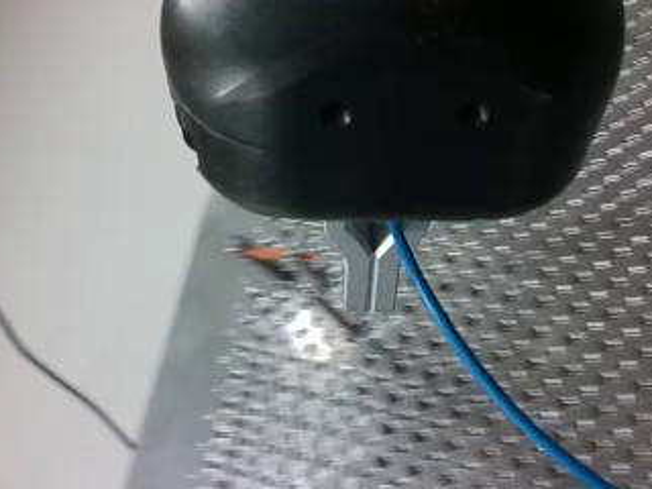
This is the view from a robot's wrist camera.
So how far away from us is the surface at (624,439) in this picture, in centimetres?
34.9 centimetres, roughly.
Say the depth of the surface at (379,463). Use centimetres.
It's 37.6 centimetres away.
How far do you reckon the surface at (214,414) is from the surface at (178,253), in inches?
Approximately 5.1 inches.
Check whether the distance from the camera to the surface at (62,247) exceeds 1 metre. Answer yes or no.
no
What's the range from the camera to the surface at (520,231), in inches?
The surface at (520,231) sits about 16.0 inches away.
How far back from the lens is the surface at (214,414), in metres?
The camera is 0.414 metres from the surface at (214,414).
